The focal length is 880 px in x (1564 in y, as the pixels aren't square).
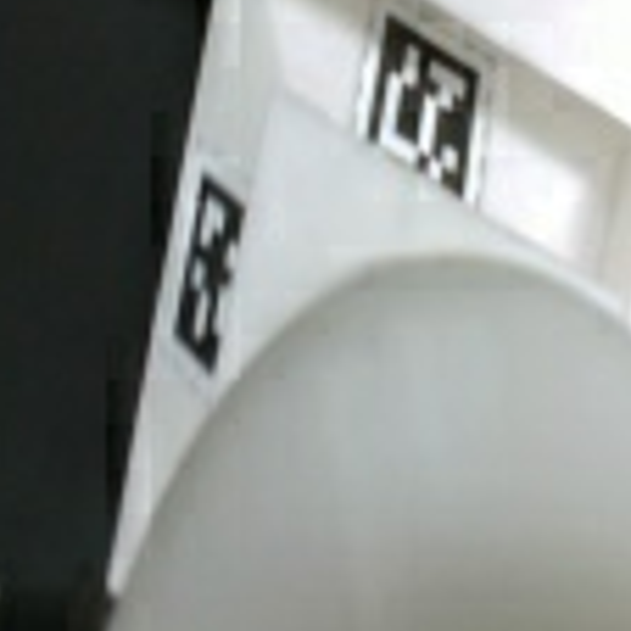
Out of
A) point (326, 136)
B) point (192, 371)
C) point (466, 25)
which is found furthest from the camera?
point (192, 371)

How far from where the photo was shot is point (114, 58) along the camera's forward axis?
0.19 meters

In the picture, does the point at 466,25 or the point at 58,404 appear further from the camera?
the point at 58,404

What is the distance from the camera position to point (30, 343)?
7.71 inches

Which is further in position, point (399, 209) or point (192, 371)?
point (192, 371)

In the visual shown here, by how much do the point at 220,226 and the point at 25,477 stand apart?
0.06 meters

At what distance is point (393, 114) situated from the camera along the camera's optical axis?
6.89 inches

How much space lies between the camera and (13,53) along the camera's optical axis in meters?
0.19

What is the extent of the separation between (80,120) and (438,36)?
7.6 centimetres

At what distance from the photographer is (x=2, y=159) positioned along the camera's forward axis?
191 millimetres

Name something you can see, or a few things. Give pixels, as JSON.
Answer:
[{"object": "bulb", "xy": [449, 555]}]

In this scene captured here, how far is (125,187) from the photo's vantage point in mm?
191

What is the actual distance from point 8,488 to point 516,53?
121 mm

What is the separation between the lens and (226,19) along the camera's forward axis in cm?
17.8

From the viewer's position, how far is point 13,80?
0.618ft

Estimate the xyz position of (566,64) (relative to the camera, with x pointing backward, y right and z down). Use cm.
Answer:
(-15.9, 4.6, -2.6)

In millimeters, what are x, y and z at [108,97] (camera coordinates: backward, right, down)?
(-189, -43, -26)
